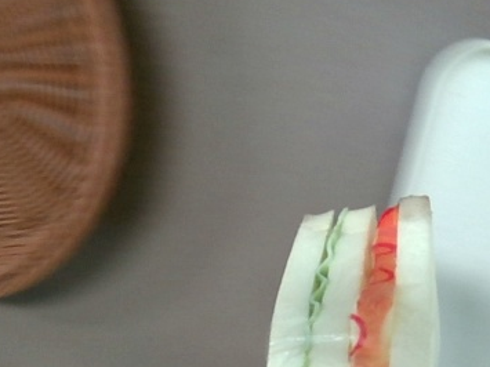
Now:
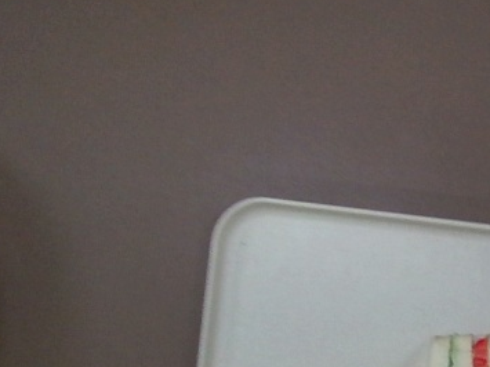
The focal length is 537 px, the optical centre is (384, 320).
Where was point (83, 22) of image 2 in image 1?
out of view
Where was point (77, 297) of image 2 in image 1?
[265, 130]
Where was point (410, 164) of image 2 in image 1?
out of view
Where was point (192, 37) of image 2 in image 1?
out of view
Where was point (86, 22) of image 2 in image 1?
out of view
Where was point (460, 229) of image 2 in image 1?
out of view
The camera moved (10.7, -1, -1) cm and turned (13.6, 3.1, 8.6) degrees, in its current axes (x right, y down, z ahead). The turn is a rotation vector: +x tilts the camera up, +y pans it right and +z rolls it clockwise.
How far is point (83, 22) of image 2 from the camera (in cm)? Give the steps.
Match in image 1: out of view, so can't triangulate
Estimated depth ≈ 37.1 cm
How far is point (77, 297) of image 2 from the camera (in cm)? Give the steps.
Match in image 1: (265, 130)
Lens distortion: small
Without the rotation = (265, 130) rotated by (-13.6, -3.1, -8.6) degrees = (224, 284)
Shift in x = 224 - 77 = 147 px
Pixels from centre = 224 - 384 = -160 px
Depth = (focal length × move right - pixels from centre × move ahead) / shift = (537 × 10.7 - (-160) × (-1)) / 147 = (5745.9 - 160) / 147 = 5585.9 / 147 = 38.0 cm
